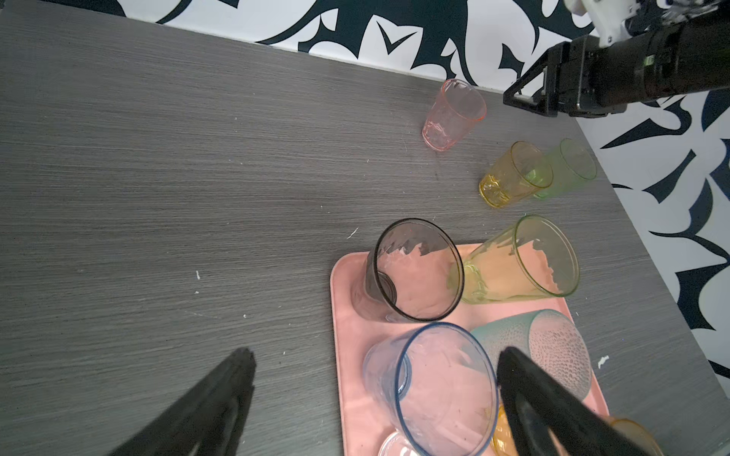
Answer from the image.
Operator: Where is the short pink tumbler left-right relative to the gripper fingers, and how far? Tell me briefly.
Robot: Just about 121 mm to the right.
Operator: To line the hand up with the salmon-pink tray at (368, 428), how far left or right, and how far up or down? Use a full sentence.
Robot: The move is 4 mm to the left and 228 mm down.
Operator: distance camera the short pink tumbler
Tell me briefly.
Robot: I'd estimate 432 mm.
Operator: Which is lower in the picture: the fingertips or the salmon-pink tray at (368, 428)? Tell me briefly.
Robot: The salmon-pink tray at (368, 428) is lower in the picture.
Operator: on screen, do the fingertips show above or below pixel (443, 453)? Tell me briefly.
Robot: In the image, the fingertips are above pixel (443, 453).
